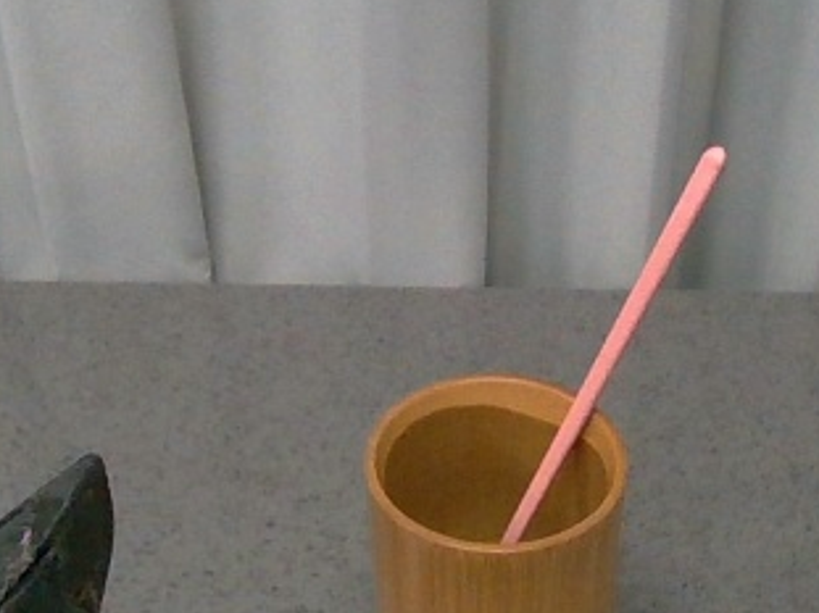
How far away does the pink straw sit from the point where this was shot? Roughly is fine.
32cm
